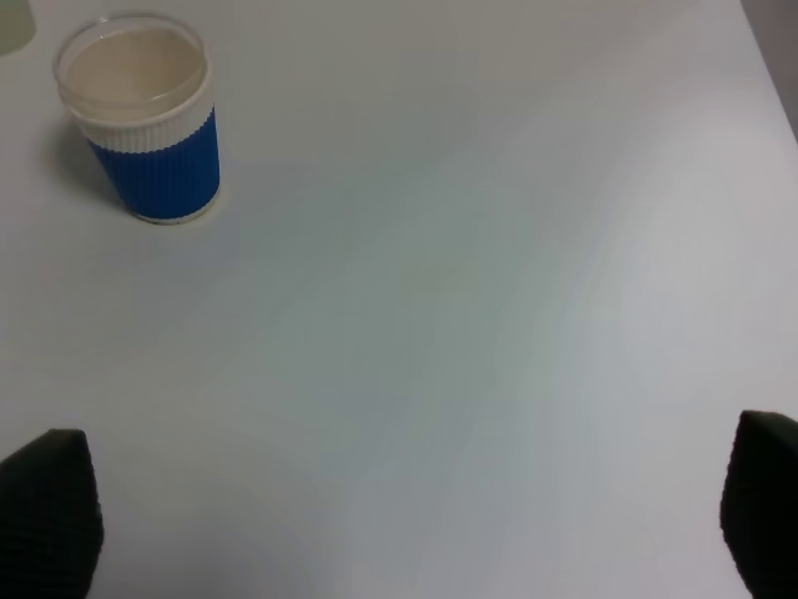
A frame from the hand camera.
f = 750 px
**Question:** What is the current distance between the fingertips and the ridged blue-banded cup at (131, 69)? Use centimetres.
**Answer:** 34.1 cm

